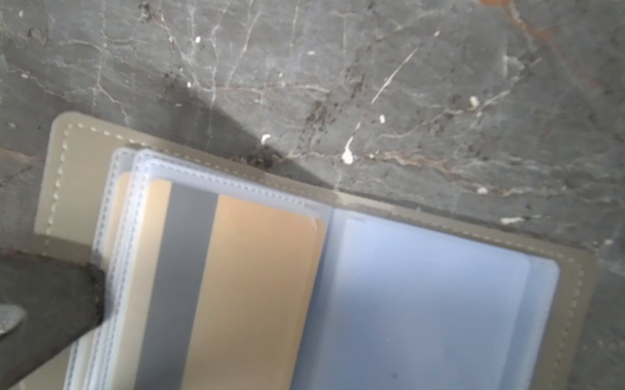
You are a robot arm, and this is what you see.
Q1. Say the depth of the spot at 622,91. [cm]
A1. 11.7 centimetres

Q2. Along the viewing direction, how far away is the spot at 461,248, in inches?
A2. 4.4 inches

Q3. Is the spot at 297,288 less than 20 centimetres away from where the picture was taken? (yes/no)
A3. yes

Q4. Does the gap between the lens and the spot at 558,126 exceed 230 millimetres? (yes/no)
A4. no

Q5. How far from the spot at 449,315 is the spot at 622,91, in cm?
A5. 7.7 centimetres

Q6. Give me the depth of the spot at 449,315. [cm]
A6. 10.9 centimetres

